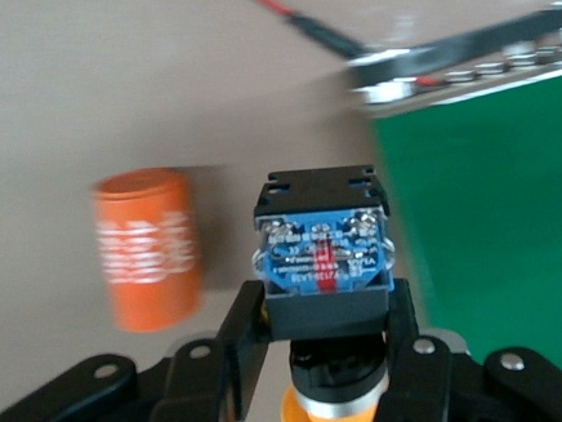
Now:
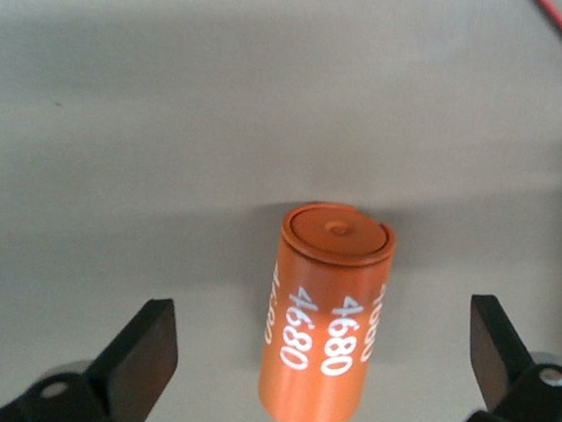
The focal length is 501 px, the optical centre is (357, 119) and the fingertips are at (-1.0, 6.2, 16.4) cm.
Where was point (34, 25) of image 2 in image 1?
out of view
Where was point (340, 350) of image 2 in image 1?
[149, 262]
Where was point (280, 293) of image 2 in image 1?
[101, 232]
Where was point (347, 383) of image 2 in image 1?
[165, 289]
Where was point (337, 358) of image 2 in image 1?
[147, 269]
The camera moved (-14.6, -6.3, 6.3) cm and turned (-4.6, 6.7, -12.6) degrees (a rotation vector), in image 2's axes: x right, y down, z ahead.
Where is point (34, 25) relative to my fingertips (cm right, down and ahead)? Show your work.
Same point in image 1: out of view, so can't triangulate
Depth by eye ~ 18.6 cm
Right of the camera = (x - centre x) * depth / focal length = (34 - 357) * 18.6 / 501 = -12.0 cm
Down from the camera = (y - centre y) * depth / focal length = (25 - 119) * 18.6 / 501 = -3.5 cm
From the fingertips = (right, down, depth) - fingertips = (-12.0, -3.5, 18.6) - (-1.0, 6.2, 16.4) = (-11.0, -9.7, 2.2) cm
Between the fingers? no
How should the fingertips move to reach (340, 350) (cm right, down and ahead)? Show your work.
Same point in image 1: (149, 262)
Lens distortion: small
Corrected for the turn = (149, 262) rotated by (4.6, -6.7, 12.6) degrees = (57, 170)
Shift in x = 57 - 340 = -283 px
Pixels from centre = 57 - 357 = -300 px
Depth = (focal length * move right - pixels from centre * move ahead) / shift = (501 * (-14.6) - (-300) * 6.3) / (-283) = (-7314.6 - (-1890)) / (-283) = -5424.6 / (-283) = 19.2 cm
Right of the camera = (x - centre x) * depth / focal length = (340 - 357) * 19.2 / 501 = -0.7 cm
Down from the camera = (y - centre y) * depth / focal length = (350 - 119) * 19.2 / 501 = 8.9 cm
From the fingertips = (right, down, depth) - fingertips = (-0.7, 8.9, 19.2) - (-1.0, 6.2, 16.4) = (0.3, 2.7, 2.8) cm
Between the fingers? no
